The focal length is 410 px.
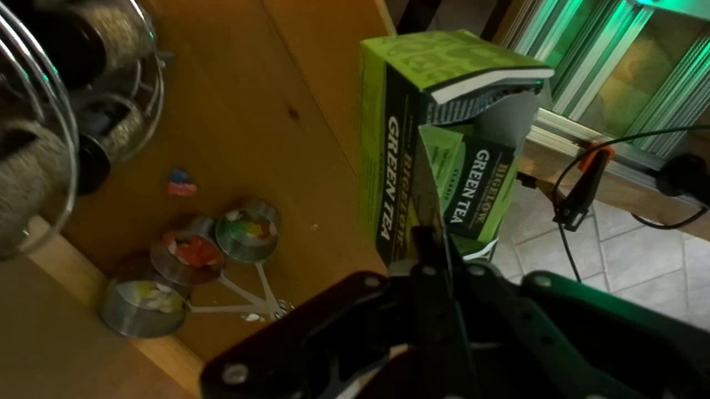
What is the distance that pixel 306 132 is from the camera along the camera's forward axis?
38.8 cm

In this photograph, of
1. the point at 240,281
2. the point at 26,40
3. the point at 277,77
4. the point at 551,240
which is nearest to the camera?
the point at 26,40

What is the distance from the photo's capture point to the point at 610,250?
1.547 m

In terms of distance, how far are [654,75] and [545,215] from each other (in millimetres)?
1113

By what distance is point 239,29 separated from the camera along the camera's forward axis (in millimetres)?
339

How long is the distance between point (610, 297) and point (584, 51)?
38.6cm

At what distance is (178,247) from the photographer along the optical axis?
416mm

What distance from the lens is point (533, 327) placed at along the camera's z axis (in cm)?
9.3

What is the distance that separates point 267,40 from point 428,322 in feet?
1.028

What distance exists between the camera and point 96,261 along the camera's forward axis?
457 mm

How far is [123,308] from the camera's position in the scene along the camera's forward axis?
433 millimetres

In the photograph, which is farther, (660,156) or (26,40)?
(660,156)

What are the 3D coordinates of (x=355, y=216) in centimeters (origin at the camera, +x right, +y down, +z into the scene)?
(-0.3, 1.6, 43.9)

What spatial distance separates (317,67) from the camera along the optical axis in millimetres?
357

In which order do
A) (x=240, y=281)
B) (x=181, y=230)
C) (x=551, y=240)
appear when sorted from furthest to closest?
(x=551, y=240), (x=240, y=281), (x=181, y=230)

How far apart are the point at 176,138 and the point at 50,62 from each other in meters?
0.166

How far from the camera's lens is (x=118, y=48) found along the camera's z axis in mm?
270

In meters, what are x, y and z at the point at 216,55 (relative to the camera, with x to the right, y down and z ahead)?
(-0.121, -0.126, 0.349)

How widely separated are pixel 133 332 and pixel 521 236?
1371 millimetres

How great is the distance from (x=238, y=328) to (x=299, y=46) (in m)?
0.356

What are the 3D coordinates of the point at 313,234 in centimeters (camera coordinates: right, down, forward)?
(-4.9, 3.6, 44.8)

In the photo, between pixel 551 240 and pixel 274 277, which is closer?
pixel 274 277

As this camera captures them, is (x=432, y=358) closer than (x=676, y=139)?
Yes
